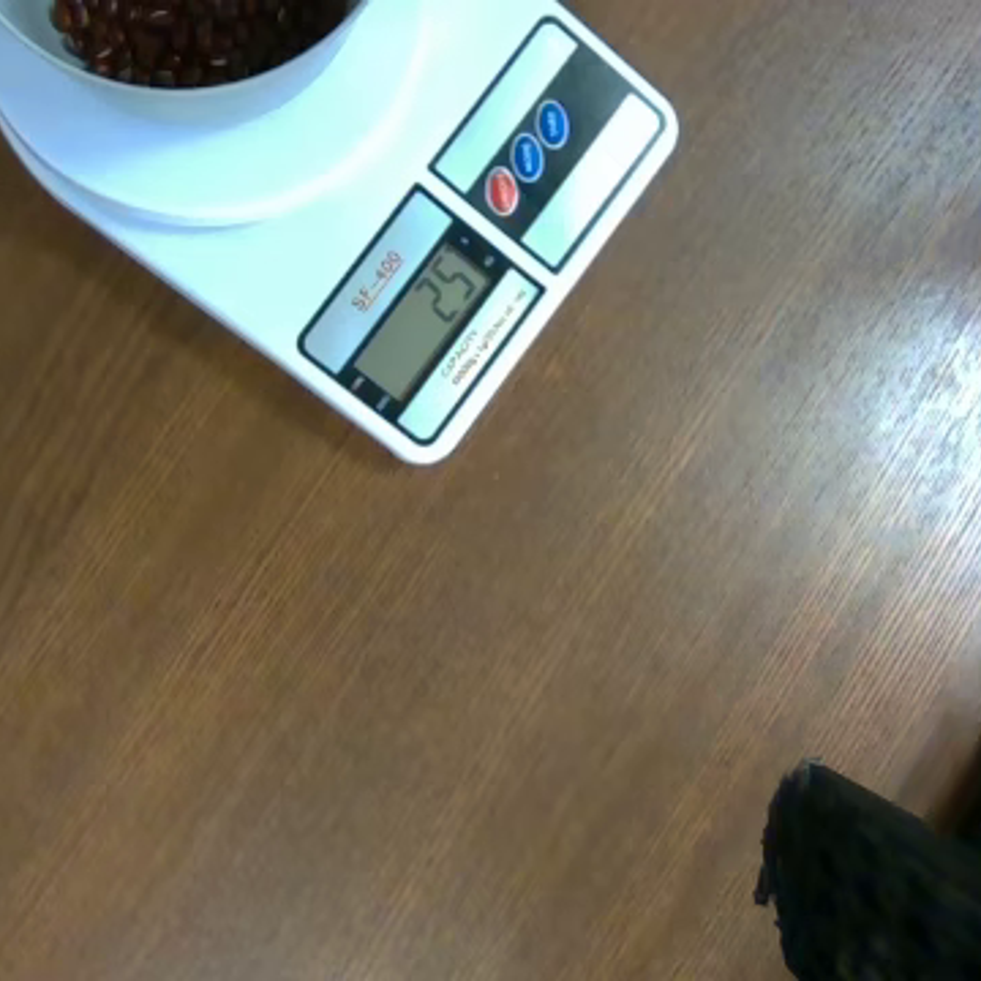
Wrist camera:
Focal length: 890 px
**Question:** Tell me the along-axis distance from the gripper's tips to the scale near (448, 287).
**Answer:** In the pointing direction, the distance still to close between the jaws and the scale near (448, 287) is 22.1 cm.

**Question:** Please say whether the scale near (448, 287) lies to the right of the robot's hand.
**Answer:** Yes

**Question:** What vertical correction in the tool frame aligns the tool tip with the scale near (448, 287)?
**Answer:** From the hand camera's perspective, the scale near (448, 287) is offset from the gripper centerline by 0.4 cm up.

